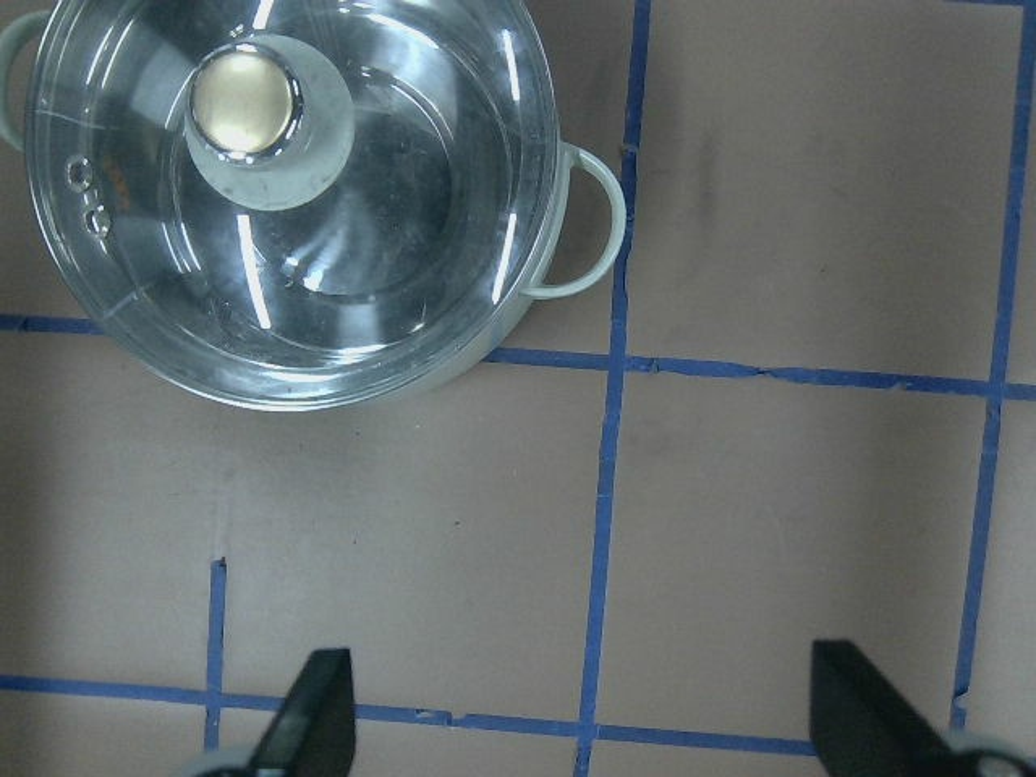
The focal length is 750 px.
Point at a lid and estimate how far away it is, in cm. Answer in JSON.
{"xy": [293, 195], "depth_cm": 30.4}
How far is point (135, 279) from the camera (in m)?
0.356
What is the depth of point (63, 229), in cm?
34.3
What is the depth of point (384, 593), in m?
0.487
